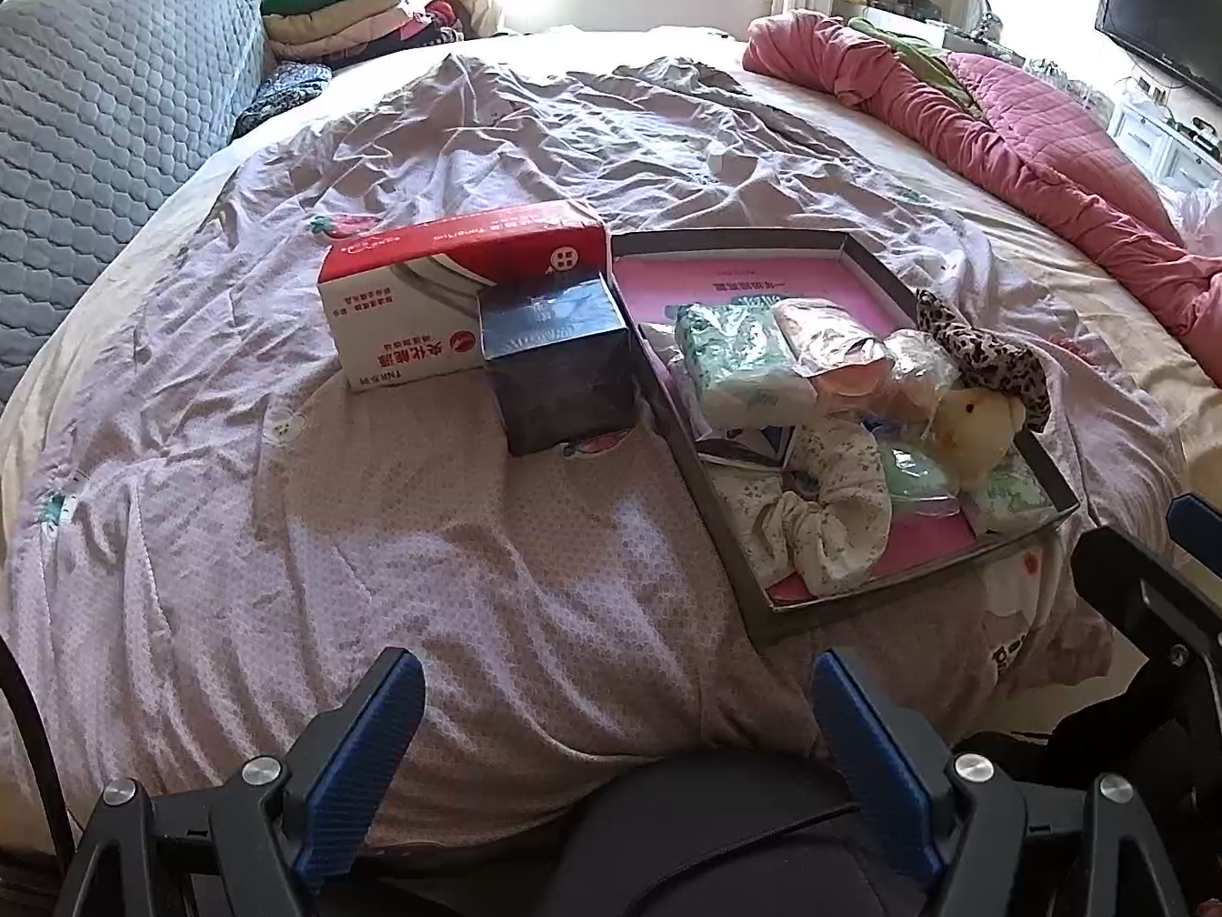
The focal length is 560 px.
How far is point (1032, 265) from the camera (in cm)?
49.4
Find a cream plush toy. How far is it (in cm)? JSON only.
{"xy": [973, 426], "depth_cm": 24.9}
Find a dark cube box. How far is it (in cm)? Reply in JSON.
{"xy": [554, 335], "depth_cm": 26.4}
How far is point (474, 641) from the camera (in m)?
0.23
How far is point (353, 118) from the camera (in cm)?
56.8
